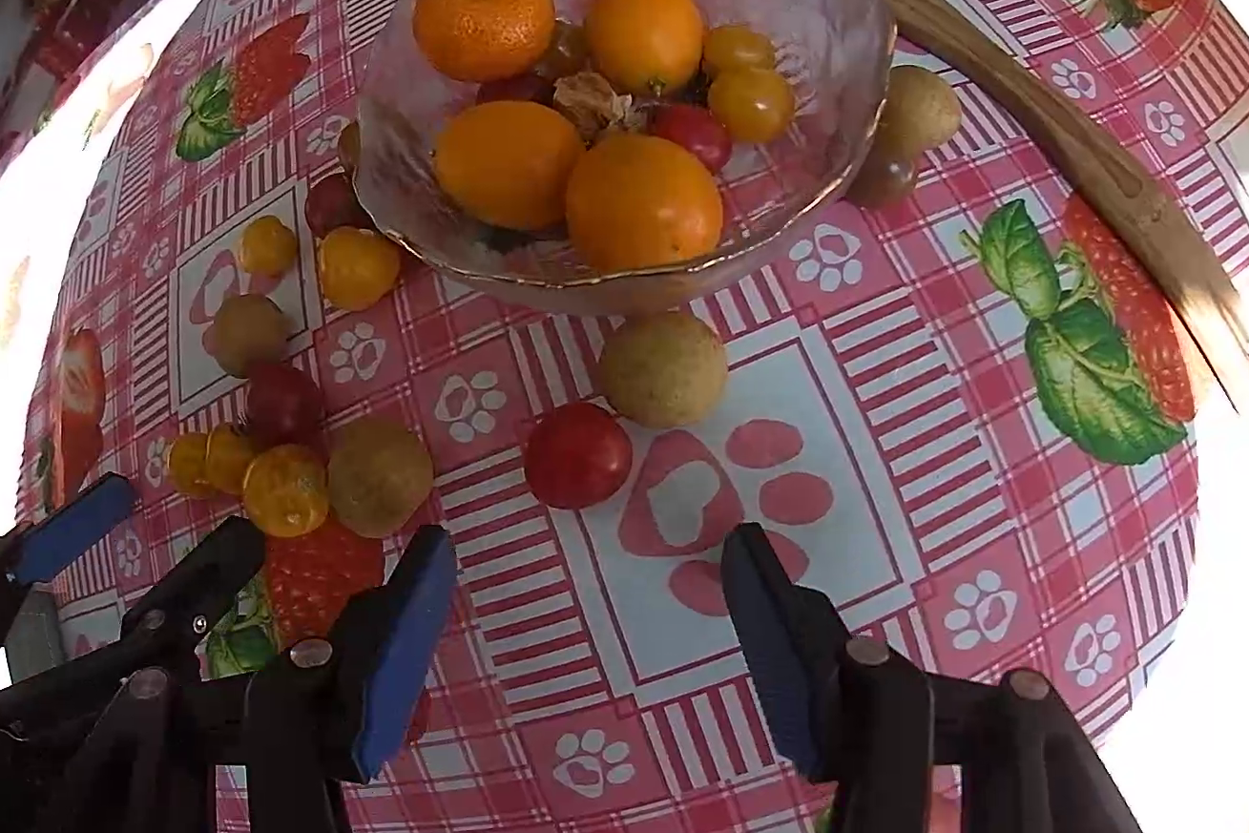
Q1. If I poke the right side of the brownish round fruit seen at column 381, row 464, as seen in the image, does it move closer to the dark red tomato seen at column 577, row 455?
A1. No

Q2. From the camera's view, to catch the dark red tomato seen at column 577, row 455 before it topples sideways into the brownish round fruit seen at column 381, row 464, put the support on its right or left side?
A2. Left

